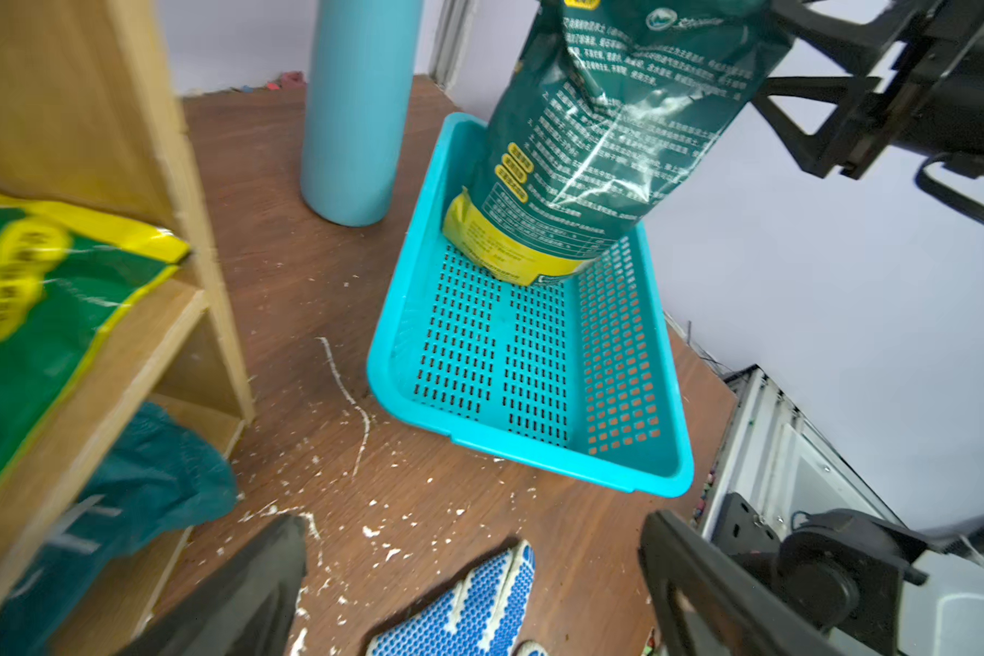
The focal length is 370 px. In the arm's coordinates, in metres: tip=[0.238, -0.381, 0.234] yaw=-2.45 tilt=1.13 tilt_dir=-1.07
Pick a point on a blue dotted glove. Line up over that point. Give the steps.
Blue dotted glove: pixel (472, 622)
Spot straight below the gripper: (353, 581)
Error right in the picture ≈ 0.084 m
Error up in the picture ≈ -0.023 m
Picture right, in the arm's axes = (cos(yaw), sin(yaw)) = (cos(-2.45), sin(-2.45)) = (-0.770, -0.638)
Picture up, in the arm's axes = (-sin(yaw), cos(yaw)) = (0.638, -0.770)
Move = error right × picture right + error up × picture up = 0.084 × (-0.770, -0.638) + (-0.023) × (0.638, -0.770) = (-0.079, -0.036) m
Target = tip + move = (0.238, -0.381) + (-0.079, -0.036) = (0.159, -0.417) m
Length of the move = √((-0.079)² + (-0.036)²) = 0.087 m
Lined up already (within 0.02 m)? 0.087 ≥ 0.02, so no
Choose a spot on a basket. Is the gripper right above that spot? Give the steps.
Basket: pixel (534, 372)
Spot straight below the gripper: (353, 581)
Error right in the picture ≈ 0.162 m
Error up in the picture ≈ 0.184 m
Picture right, in the arm's axes = (cos(yaw), sin(yaw)) = (cos(-2.45), sin(-2.45)) = (-0.770, -0.638)
Picture up, in the arm's axes = (-sin(yaw), cos(yaw)) = (0.638, -0.770)
Move = error right × picture right + error up × picture up = 0.162 × (-0.770, -0.638) + 0.184 × (0.638, -0.770) = (-0.007, -0.245) m
Target = tip + move = (0.238, -0.381) + (-0.007, -0.245) = (0.231, -0.626) m
Length of the move = √((-0.007)² + (-0.245)²) = 0.245 m
Lined up (within 0.02 m)? 0.245 ≥ 0.02, so no
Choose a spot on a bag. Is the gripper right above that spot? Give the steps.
Bag: pixel (636, 76)
Spot straight below the gripper: (353, 581)
Error right in the picture ≈ 0.126 m
Error up in the picture ≈ 0.290 m
Picture right, in the arm's axes = (cos(yaw), sin(yaw)) = (cos(-2.45), sin(-2.45)) = (-0.770, -0.638)
Picture up, in the arm's axes = (-sin(yaw), cos(yaw)) = (0.638, -0.770)
Move = error right × picture right + error up × picture up = 0.126 × (-0.770, -0.638) + 0.290 × (0.638, -0.770) = (0.088, -0.304) m
Target = tip + move = (0.238, -0.381) + (0.088, -0.304) = (0.326, -0.685) m
Length of the move = √(0.088² + (-0.304)²) = 0.316 m
Lined up (within 0.02 m)? 0.316 ≥ 0.02, so no
